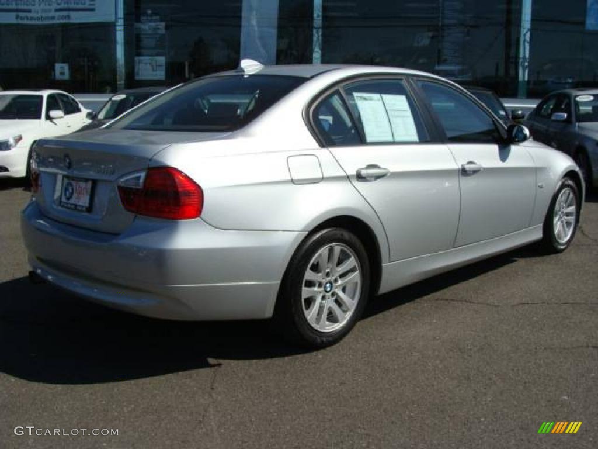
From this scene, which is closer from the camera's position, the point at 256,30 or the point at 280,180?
the point at 280,180

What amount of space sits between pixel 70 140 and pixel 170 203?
38.3 inches

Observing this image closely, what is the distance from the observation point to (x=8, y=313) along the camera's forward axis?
446cm

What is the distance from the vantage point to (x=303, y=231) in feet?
11.7

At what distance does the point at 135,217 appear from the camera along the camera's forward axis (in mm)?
3320

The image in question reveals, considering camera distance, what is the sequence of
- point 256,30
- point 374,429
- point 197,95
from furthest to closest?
1. point 256,30
2. point 197,95
3. point 374,429

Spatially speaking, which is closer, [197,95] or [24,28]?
[197,95]

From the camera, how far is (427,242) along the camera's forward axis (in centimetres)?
437

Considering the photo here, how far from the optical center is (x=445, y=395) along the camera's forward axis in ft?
11.0

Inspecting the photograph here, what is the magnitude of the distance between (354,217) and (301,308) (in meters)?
0.62

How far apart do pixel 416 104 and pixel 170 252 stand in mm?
2137

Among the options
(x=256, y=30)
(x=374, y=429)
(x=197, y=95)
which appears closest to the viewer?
(x=374, y=429)

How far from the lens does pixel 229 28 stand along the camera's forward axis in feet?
55.0

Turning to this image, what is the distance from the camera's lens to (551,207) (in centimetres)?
574

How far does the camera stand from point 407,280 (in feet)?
14.2

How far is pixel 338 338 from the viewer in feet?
12.9

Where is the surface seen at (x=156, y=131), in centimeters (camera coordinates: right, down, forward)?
(-83, -54, 388)

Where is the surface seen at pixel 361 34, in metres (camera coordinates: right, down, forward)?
(1.54, -4.70, 16.56)

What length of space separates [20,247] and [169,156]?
360cm

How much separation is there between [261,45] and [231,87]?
502 inches

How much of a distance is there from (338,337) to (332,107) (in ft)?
4.50

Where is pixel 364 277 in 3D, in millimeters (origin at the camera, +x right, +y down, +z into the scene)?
(390, 317, 4004)

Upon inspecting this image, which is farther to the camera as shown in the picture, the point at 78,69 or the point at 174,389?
the point at 78,69
